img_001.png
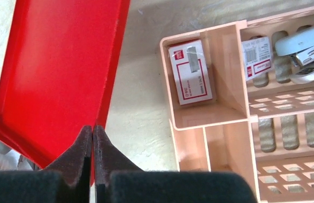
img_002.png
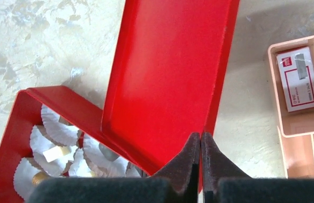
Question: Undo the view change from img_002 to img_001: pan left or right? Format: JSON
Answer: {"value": "left"}

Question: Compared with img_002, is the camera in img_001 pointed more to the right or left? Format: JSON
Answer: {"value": "right"}

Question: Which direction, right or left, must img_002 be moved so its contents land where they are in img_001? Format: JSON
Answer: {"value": "left"}

